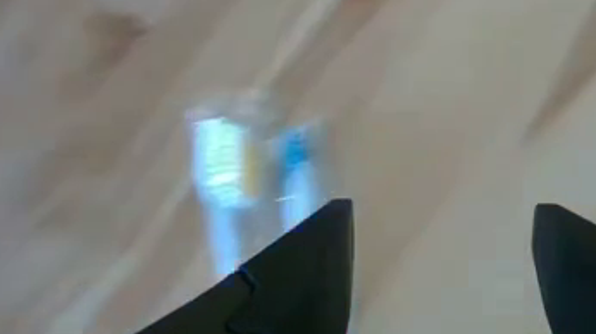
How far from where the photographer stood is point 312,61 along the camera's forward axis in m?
0.208

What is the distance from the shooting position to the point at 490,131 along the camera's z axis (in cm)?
23.3

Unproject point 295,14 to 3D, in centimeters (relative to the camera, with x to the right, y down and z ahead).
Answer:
(0.0, -5.6, 20.3)

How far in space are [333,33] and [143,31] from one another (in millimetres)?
66

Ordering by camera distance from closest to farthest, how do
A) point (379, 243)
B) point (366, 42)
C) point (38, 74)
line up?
point (38, 74), point (366, 42), point (379, 243)

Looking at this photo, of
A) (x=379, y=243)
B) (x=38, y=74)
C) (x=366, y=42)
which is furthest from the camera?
(x=379, y=243)

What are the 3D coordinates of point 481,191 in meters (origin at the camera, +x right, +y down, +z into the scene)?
(0.081, 0.011, 0.238)

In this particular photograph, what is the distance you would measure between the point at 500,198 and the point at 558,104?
5.1cm

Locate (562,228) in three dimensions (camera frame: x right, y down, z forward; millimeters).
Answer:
(42, 10, 84)

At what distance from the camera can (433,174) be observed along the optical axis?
23.1cm

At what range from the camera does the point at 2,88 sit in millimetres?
188

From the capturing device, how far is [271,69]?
0.674 ft

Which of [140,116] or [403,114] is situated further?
[403,114]

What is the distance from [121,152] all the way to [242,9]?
0.064m

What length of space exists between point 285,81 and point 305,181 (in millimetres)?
39

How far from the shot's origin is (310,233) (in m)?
0.089

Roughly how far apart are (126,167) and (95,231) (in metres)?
0.024

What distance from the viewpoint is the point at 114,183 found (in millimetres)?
202

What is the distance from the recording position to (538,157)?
24.2 cm

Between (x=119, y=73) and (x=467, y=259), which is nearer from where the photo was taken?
(x=119, y=73)

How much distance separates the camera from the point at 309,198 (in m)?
0.220

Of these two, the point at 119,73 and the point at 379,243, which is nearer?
the point at 119,73
